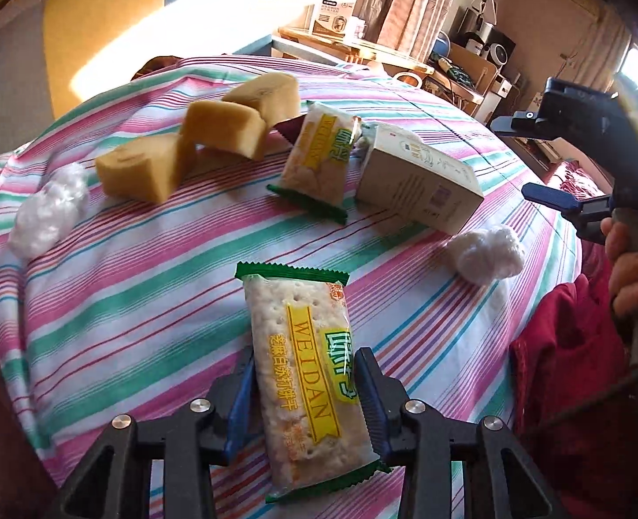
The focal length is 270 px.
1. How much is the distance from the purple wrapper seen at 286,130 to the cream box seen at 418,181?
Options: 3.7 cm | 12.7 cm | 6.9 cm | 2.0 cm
12.7 cm
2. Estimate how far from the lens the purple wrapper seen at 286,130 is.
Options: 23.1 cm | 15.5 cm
23.1 cm
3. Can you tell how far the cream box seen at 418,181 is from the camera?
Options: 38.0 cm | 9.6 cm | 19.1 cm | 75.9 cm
19.1 cm
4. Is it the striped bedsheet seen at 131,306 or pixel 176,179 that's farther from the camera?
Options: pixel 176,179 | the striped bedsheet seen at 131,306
pixel 176,179
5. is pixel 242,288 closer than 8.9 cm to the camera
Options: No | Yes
No
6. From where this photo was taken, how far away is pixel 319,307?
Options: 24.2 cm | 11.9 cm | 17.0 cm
11.9 cm
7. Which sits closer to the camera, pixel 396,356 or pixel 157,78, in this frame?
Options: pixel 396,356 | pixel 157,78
pixel 396,356
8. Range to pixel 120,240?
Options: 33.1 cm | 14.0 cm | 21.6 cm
14.0 cm
